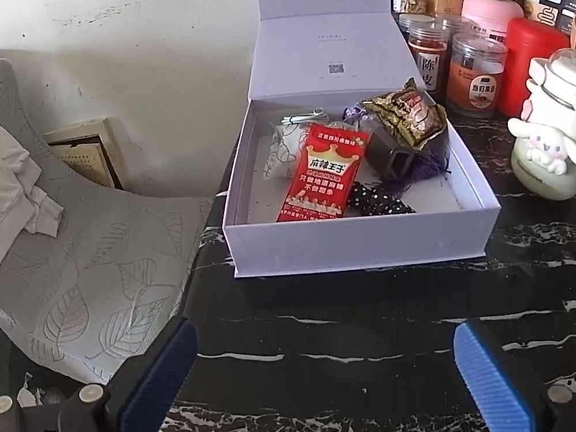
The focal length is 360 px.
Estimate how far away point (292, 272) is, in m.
0.299
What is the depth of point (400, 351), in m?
0.246
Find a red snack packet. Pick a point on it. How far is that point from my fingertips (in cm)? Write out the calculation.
Where the fingertips would meet: at (326, 308), depth ≈ 13.1 cm
Red snack packet: at (330, 156), depth ≈ 33.7 cm
Forward = object depth - fingertip depth = 33.7 - 13.1 = 20.6 cm
Right of the fingertips ≈ 0.4 cm
Down from the fingertips ≈ -9.2 cm
Total distance = sqrt(forward^2 + right^2 + down^2) = sqrt(20.6^2 + 0.4^2 + (-9.2)^2) = 22.6 cm
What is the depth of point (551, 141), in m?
0.291
